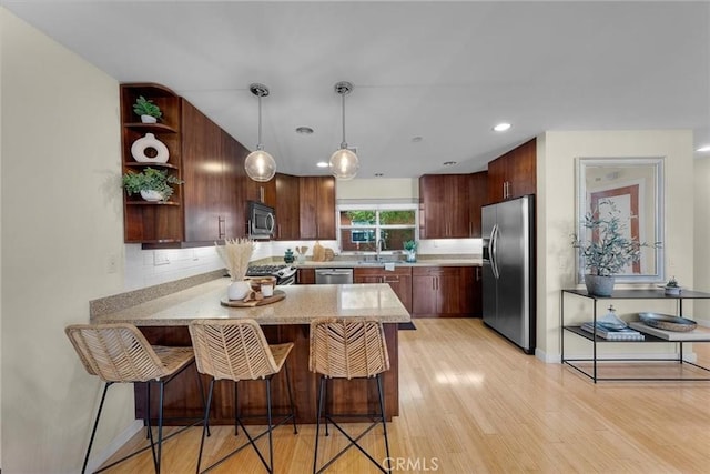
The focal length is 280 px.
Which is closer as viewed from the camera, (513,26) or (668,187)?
(513,26)

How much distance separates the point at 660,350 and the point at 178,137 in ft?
15.9

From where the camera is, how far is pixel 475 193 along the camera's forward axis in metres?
4.66

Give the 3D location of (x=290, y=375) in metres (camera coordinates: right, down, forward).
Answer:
(-0.46, 0.98, 1.95)

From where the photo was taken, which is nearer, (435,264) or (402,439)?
(402,439)

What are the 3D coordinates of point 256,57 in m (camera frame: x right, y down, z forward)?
(-0.55, -1.01, 1.54)

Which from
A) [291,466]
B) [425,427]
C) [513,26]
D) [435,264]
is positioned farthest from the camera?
[435,264]

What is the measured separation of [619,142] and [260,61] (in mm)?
3463

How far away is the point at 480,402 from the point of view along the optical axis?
2.18m

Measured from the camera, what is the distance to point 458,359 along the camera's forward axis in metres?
2.94

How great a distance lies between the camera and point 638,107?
7.41 feet

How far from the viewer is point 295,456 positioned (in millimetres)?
1675

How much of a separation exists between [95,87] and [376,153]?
101 inches

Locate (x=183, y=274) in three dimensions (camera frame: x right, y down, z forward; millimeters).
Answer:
(-1579, 348, 2537)

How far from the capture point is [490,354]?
3.03m

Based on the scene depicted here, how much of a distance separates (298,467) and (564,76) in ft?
9.56

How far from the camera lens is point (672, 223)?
2785 millimetres

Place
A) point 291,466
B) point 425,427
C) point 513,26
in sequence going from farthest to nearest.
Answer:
point 425,427 > point 291,466 > point 513,26

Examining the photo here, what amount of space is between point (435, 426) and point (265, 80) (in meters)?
2.59

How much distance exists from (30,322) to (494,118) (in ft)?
10.9

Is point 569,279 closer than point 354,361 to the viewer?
No

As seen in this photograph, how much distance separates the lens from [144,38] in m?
1.41

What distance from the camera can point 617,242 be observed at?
2.61 m
